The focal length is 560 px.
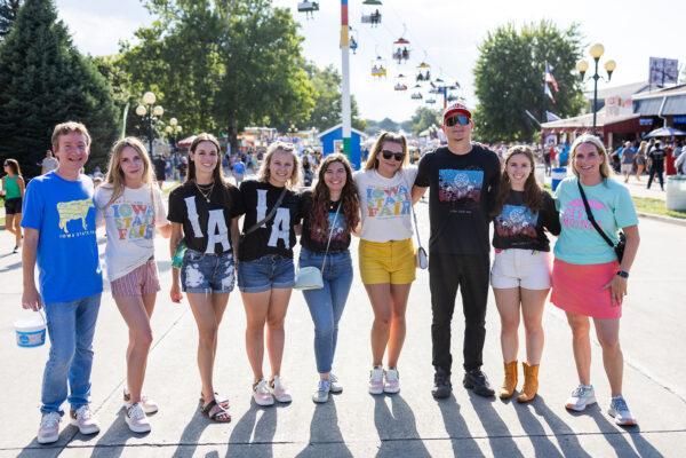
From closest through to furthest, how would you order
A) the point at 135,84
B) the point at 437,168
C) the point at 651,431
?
the point at 651,431, the point at 437,168, the point at 135,84

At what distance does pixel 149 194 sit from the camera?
380cm

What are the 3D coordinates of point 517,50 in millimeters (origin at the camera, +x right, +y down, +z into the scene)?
(15787, -16098, 50375)

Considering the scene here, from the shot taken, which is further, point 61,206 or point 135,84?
point 135,84

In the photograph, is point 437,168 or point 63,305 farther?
point 437,168

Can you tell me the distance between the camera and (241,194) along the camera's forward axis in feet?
13.0

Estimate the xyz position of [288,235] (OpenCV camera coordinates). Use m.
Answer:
(-0.39, 0.04, 3.97)

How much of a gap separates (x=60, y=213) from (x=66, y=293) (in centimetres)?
50

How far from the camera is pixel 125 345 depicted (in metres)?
5.19

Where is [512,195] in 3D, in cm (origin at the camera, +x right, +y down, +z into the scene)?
(120, -24, 393)

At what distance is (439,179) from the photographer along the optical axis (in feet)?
13.2

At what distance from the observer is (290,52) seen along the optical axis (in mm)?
45125

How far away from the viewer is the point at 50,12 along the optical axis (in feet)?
94.9

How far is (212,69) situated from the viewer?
4394 centimetres

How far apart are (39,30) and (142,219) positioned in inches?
1174

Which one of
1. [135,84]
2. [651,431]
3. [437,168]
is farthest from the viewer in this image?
[135,84]

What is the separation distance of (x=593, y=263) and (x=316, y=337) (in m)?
1.98

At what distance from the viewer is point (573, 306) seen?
376 cm

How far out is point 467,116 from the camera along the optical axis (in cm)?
397

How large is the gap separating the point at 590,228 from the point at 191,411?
295 centimetres

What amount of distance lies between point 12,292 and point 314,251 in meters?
5.60

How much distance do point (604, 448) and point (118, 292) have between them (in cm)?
311
